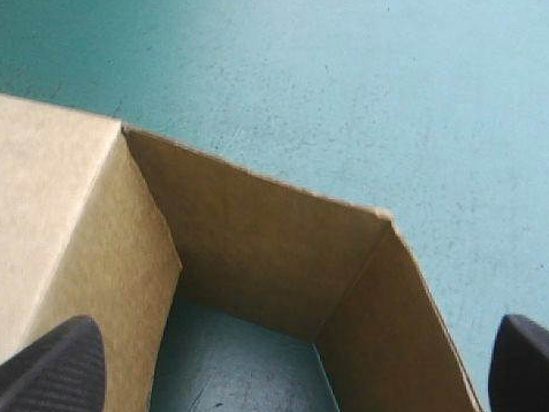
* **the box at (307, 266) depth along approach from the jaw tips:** 13.4 cm
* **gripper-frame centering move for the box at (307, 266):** right by 0.8 cm, then down by 4.7 cm
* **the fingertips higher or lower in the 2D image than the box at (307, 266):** lower
